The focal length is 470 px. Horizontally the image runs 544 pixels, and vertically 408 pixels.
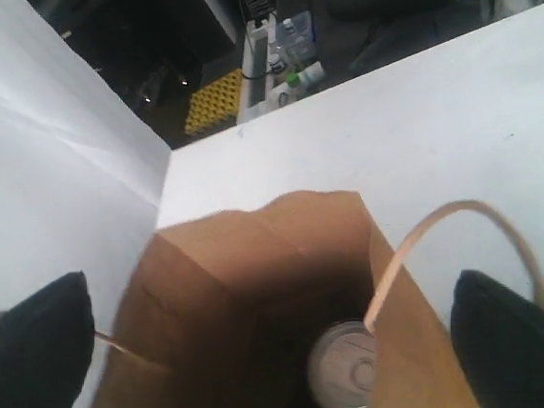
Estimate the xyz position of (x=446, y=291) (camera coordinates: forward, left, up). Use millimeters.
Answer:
(483, -175, -87)

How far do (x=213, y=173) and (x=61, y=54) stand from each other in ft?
1.050

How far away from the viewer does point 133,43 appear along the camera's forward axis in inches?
89.18

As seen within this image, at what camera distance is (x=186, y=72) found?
236.4 centimetres

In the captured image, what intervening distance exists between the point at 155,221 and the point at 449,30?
3.895 feet

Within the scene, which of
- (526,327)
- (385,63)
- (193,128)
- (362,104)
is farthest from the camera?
(193,128)

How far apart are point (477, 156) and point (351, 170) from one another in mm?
160

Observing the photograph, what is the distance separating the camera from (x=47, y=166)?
2.298 feet

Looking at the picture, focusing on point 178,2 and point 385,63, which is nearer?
point 385,63

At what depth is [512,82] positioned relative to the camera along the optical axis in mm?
570

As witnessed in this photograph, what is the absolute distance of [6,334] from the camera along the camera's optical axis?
0.087 m

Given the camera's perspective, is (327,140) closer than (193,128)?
Yes

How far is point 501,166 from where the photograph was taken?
20.61 inches

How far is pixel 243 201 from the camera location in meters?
0.730

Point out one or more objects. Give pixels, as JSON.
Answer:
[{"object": "dark pull-tab can", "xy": [344, 368]}, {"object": "bag", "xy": [211, 286]}]

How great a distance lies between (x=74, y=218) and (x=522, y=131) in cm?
62.1

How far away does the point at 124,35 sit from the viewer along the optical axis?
2.231 m

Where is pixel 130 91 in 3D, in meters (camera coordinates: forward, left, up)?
(2.291, 0.697, 0.558)
